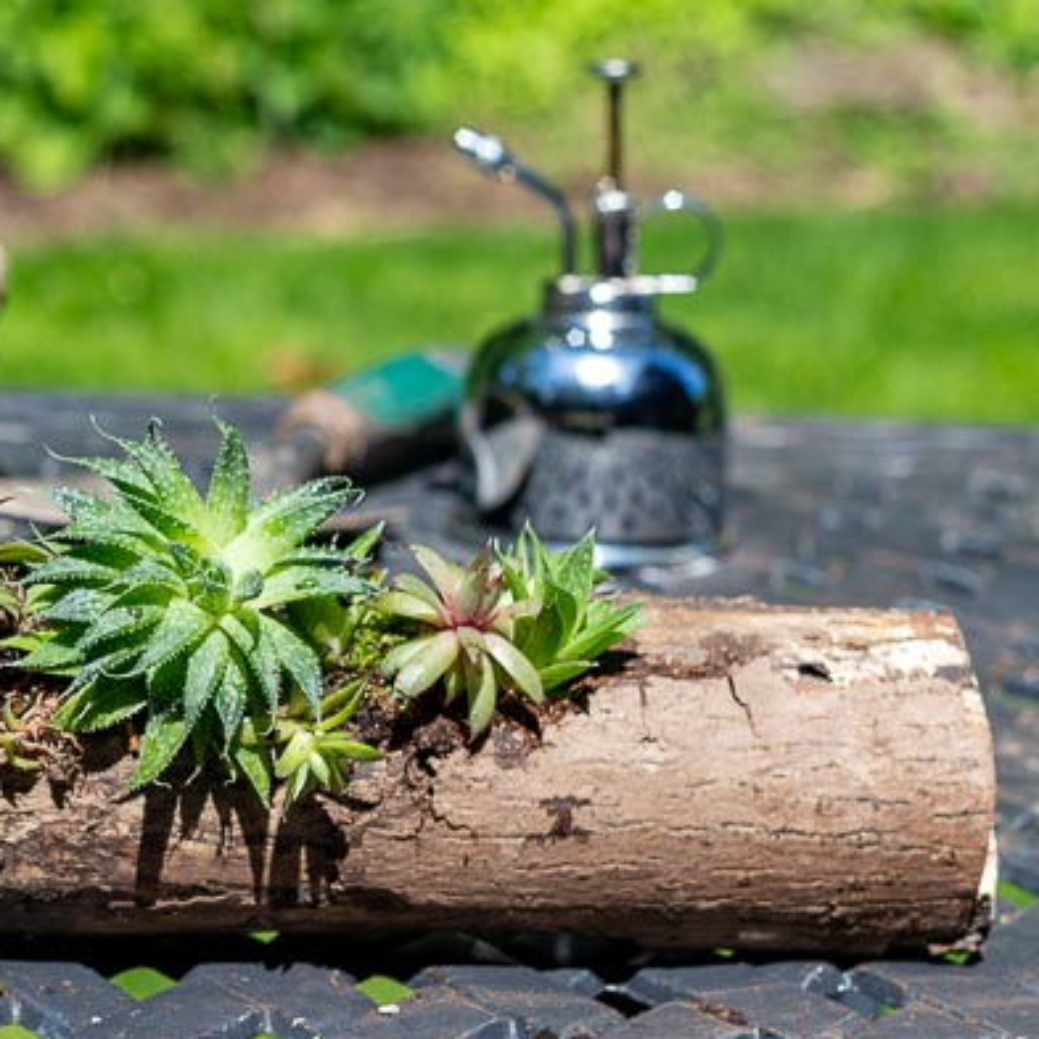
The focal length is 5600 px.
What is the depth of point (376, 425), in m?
1.471
